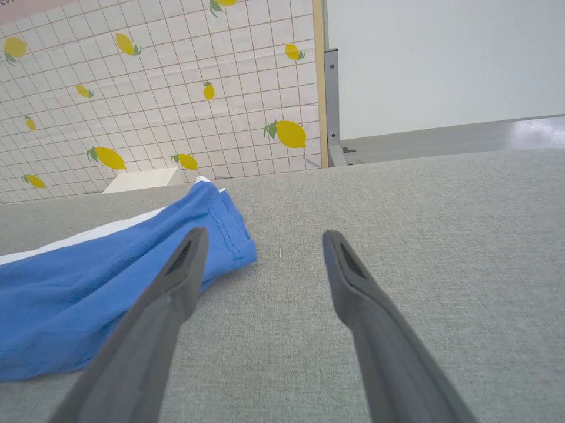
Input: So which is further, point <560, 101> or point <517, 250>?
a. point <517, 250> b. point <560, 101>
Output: b. point <560, 101>
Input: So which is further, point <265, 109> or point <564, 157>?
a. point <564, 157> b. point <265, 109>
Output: b. point <265, 109>
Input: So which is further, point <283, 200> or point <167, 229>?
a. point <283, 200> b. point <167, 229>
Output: a. point <283, 200>
